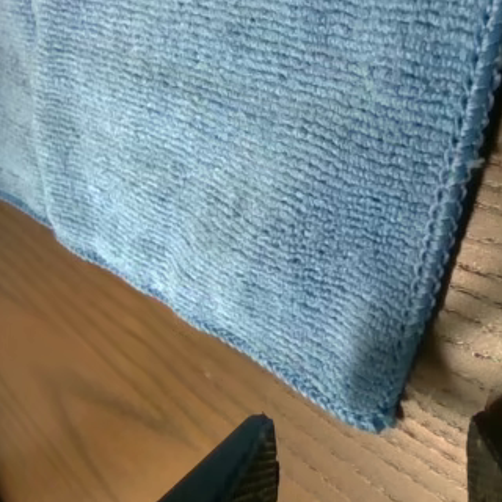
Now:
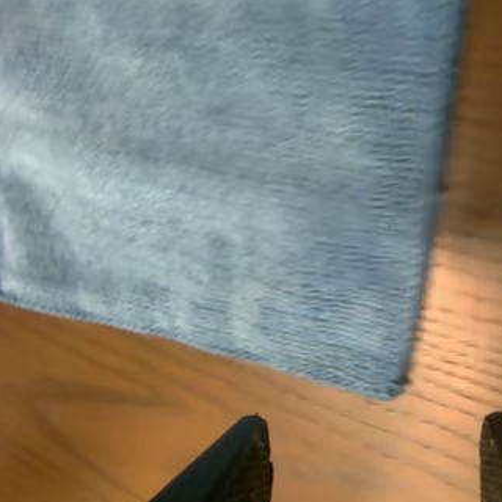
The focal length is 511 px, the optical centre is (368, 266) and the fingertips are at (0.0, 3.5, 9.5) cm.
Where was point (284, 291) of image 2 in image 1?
[271, 266]
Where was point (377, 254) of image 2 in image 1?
[383, 233]
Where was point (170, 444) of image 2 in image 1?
[166, 472]
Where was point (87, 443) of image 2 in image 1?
[96, 451]
